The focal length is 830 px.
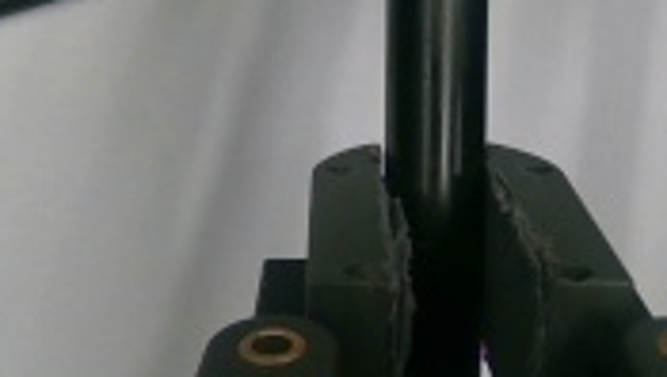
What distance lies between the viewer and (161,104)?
0.685 feet

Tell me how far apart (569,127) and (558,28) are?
0.029 metres

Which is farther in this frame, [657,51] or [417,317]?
[657,51]

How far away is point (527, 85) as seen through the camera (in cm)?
21.0

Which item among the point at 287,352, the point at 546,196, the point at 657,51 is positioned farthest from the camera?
the point at 657,51

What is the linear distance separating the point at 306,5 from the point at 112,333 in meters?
0.096

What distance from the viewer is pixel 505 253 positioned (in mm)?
90

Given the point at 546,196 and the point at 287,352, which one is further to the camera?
the point at 546,196

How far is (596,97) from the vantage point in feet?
0.686

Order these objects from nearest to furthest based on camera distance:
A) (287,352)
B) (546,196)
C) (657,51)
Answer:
(287,352)
(546,196)
(657,51)

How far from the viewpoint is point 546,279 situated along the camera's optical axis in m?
0.078

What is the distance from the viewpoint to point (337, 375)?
0.070m

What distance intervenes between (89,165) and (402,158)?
125 mm

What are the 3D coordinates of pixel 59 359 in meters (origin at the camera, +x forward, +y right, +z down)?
(0.188, -0.061, 0.038)

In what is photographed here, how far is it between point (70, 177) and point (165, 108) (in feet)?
0.094

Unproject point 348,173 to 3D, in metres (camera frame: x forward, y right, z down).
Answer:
(0.107, 0.002, -0.002)

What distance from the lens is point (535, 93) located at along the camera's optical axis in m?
0.209

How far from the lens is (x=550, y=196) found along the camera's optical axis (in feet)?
0.307

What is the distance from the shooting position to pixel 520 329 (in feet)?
0.272

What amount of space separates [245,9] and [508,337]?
152mm

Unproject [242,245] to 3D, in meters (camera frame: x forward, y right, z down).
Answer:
(0.196, -0.021, 0.013)

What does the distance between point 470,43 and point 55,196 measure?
136 millimetres
